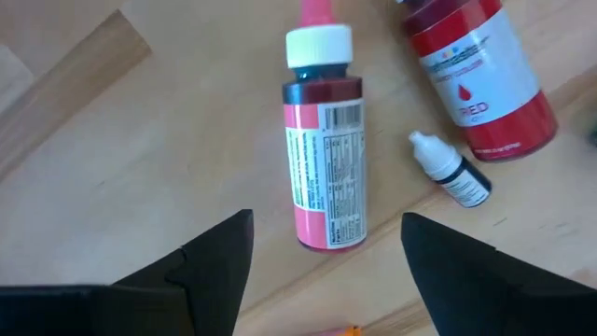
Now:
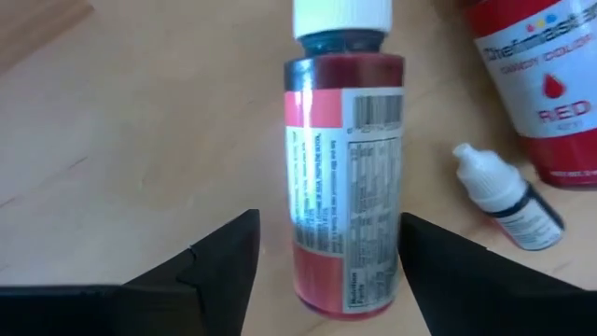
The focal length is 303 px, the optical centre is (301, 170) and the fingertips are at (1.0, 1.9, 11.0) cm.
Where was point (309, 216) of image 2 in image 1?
[302, 185]
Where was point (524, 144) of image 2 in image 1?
[458, 130]
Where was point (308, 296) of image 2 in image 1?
[304, 235]
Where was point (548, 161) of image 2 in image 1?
[472, 143]
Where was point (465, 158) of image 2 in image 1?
[416, 141]
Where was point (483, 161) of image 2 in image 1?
[428, 143]
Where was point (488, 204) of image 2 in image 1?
[435, 175]
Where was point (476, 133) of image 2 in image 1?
[425, 123]
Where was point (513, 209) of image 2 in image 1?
[452, 177]
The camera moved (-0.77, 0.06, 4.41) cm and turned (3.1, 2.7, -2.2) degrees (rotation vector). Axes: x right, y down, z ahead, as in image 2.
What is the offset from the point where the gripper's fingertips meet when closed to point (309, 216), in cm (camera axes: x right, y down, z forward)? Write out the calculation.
In image 1: (302, 185)
Lens distortion: small
Without the rotation = (302, 185) rotated by (-3.1, -2.7, 2.2) degrees = (287, 201)
Disparity in x = 287 - 309 = -22 px
Pixels from centre = 287 - 301 = -14 px
Depth = (focal length * move right - pixels from centre * move ahead) / disparity = (303 * (-0.77) - (-14) * 4.41) / (-22) = (-233.31 - (-61.74)) / (-22) = -171.57 / (-22) = 7.8 cm
Right of the camera = (x - centre x) * depth / focal length = (309 - 301) * 7.8 / 303 = 0.2 cm
Down from the camera = (y - centre y) * depth / focal length = (216 - 170) * 7.8 / 303 = 1.2 cm
From the fingertips = (right, down, depth) - fingertips = (0.2, 1.2, 7.8) - (1.0, 1.9, 11.0) = (-0.8, -0.7, -3.2) cm
If I closed now, would that point be between the fingertips? maybe
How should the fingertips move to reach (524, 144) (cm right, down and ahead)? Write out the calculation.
In image 1: (458, 130)
Lens distortion: small
Without the rotation = (458, 130) rotated by (-3.1, -2.7, 2.2) degrees = (441, 153)
Disparity in x = 441 - 524 = -83 px
Pixels from centre = 441 - 301 = 140 px
Depth = (focal length * move right - pixels from centre * move ahead) / disparity = (303 * (-0.77) - 140 * 4.41) / (-83) = (-233.31 - 617.4) / (-83) = -850.71 / (-83) = 10.2 cm
Right of the camera = (x - centre x) * depth / focal length = (524 - 301) * 10.2 / 303 = 7.5 cm
Down from the camera = (y - centre y) * depth / focal length = (144 - 170) * 10.2 / 303 = -0.9 cm
From the fingertips = (right, down, depth) - fingertips = (7.5, -0.9, 10.2) - (1.0, 1.9, 11.0) = (6.5, -2.8, -0.8) cm
If I closed now, would that point be between the fingertips? no
